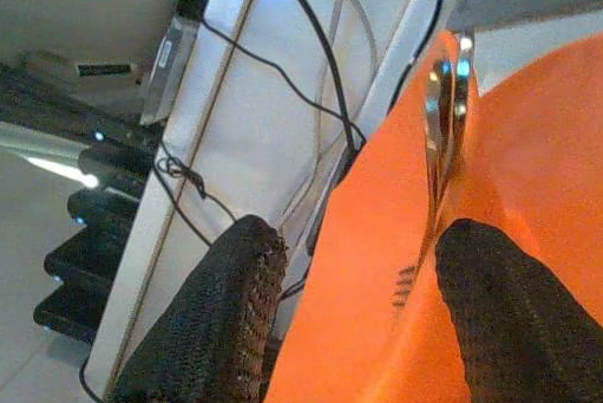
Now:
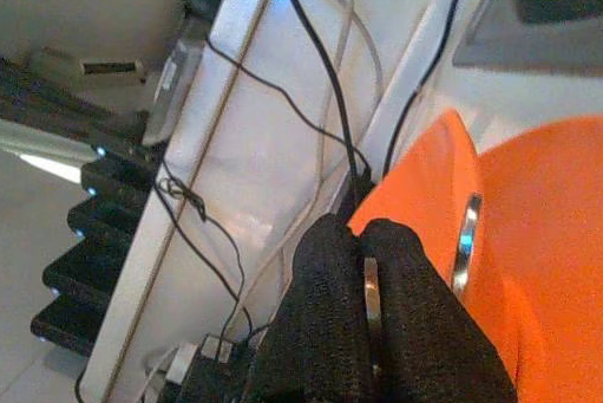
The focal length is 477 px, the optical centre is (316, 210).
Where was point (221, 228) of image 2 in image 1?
[221, 205]
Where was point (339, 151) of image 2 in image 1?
[336, 127]
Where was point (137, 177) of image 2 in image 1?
[136, 162]
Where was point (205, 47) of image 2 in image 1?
[200, 26]
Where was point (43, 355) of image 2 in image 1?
[46, 343]
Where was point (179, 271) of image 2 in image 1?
[181, 250]
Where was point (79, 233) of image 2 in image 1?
[80, 220]
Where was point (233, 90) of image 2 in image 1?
[229, 68]
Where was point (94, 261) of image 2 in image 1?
[95, 249]
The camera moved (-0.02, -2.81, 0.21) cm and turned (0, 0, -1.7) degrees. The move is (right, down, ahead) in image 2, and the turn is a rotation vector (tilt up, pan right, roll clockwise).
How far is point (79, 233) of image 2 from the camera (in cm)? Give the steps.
In image 1: (80, 220)
Lens distortion: small
Corrected for the turn = (80, 220) rotated by (0, 0, 1.7) degrees = (80, 213)
Parallax in y = 213 − 233 = -20 px
Pixels from centre = 213 − 210 = 3 px
Depth = (focal length × move down − pixels from centre × move ahead) / parallax = (477 × (-2.81) − 3 × 0.21) / (-20) = (-1340.37 − 0.63) / (-20) = -1341 / (-20) = 67.0 cm
